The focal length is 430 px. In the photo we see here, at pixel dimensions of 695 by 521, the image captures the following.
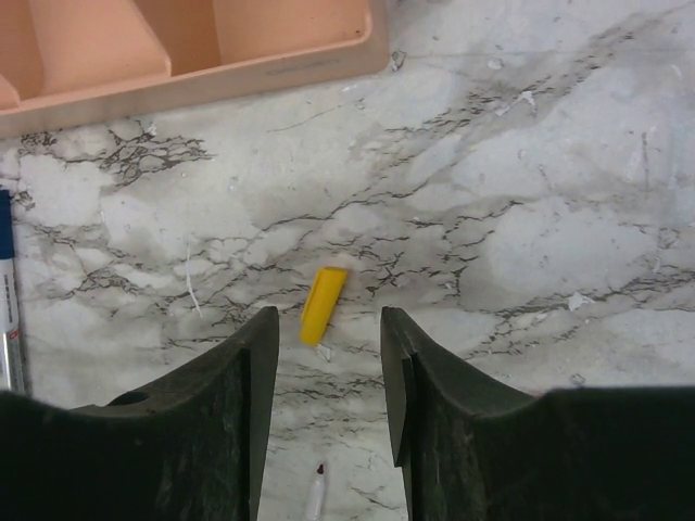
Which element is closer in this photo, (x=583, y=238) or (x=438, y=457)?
(x=438, y=457)

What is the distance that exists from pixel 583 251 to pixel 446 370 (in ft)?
0.422

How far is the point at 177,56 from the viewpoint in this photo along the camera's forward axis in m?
0.172

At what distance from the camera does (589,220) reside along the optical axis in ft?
0.594

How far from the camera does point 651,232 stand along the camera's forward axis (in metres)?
0.176

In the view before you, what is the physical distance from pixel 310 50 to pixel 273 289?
117 mm

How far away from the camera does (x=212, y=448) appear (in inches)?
2.85

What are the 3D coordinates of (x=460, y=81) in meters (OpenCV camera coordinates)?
(0.048, -0.078, 0.183)

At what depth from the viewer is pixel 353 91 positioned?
7.67 inches

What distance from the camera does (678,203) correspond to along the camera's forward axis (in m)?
0.172

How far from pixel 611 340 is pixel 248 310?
0.176 m

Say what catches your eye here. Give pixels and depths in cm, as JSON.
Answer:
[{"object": "yellow cap", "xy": [324, 306], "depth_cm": 20.9}]

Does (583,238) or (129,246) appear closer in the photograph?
(583,238)

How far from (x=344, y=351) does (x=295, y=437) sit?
6.1 cm

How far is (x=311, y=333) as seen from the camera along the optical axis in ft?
0.699

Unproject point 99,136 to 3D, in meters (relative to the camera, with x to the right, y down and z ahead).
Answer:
(-0.137, -0.069, 0.231)

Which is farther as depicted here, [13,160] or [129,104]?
[13,160]

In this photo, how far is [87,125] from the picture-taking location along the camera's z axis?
0.231 metres
